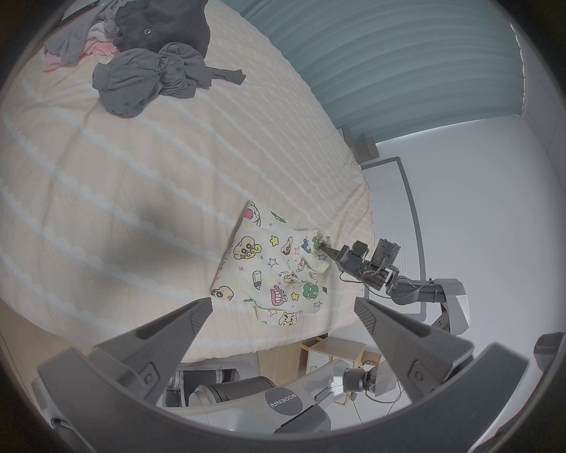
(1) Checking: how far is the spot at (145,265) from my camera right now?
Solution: 171 mm
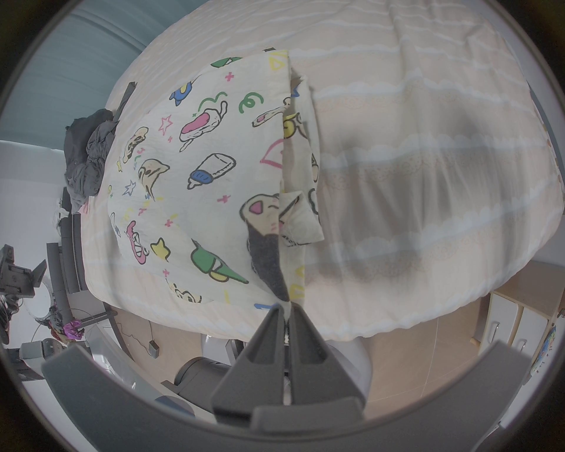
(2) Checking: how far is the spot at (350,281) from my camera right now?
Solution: 115 mm
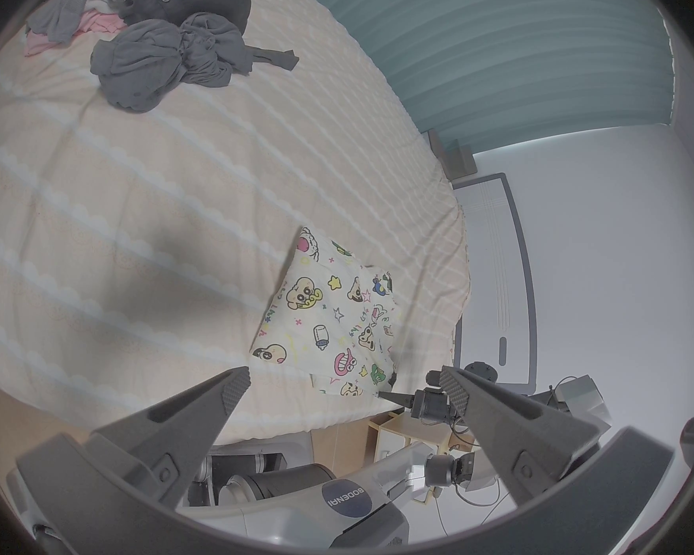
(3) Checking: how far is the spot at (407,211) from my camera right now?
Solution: 683 mm
